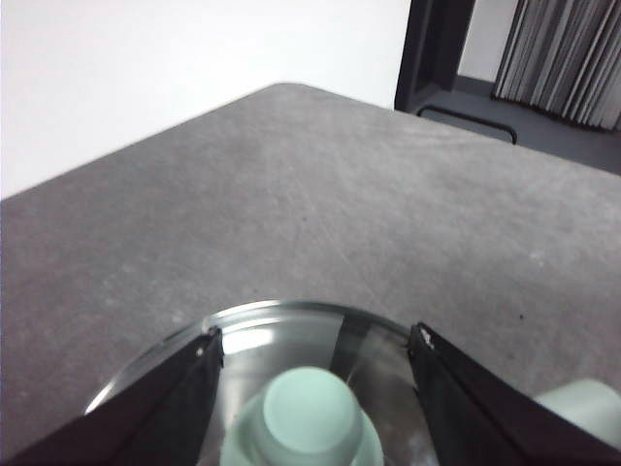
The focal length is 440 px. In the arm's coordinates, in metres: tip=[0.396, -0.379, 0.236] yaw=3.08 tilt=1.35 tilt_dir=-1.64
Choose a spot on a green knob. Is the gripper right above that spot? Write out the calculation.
Green knob: at (310, 417)
Spot straight below the gripper: (320, 373)
Error right in the image ~ -0.002 m
Error up in the image ~ -0.014 m
Image right, in the arm's axes = (cos(yaw), sin(yaw)) = (cos(3.08), sin(3.08)) = (-0.998, 0.062)
Image up, in the arm's axes = (-sin(yaw), cos(yaw)) = (-0.062, -0.998)
Move = error right * image right + error up * image up = -0.002 * (-0.998, 0.062) + (-0.014) * (-0.062, -0.998) = (0.003, 0.014) m
Goal = tip + move = (0.396, -0.379) + (0.003, 0.014) = (0.399, -0.365) m
Length of the move = sqrt(0.003**2 + 0.014**2) = 0.014 m
Lined up (within 0.02 m)? 0.014 < 0.02, so yes
